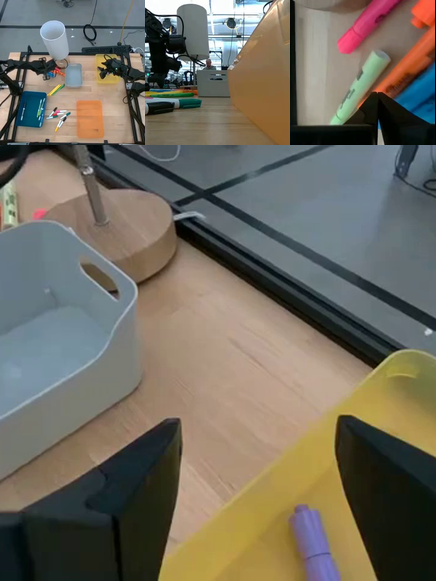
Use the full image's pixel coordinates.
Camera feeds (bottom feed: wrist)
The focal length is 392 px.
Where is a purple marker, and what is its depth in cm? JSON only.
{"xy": [315, 540], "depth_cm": 20.9}
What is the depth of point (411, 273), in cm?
174.8
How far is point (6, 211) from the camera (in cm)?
45.3
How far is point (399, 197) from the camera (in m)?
2.196
